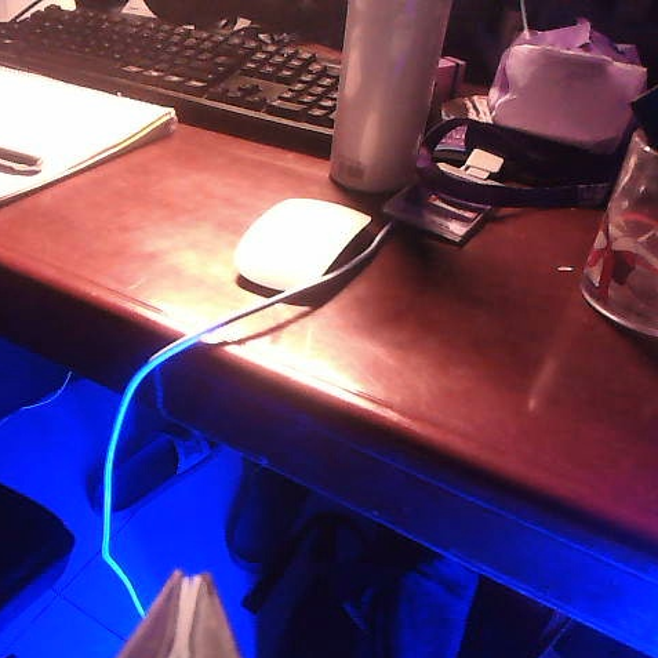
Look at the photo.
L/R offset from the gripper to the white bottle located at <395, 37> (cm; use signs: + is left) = -9.8
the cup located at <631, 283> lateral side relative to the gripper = right
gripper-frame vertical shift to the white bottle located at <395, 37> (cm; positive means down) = -4.9
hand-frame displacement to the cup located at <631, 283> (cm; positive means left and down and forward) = (-20.4, 5.7, 23.6)
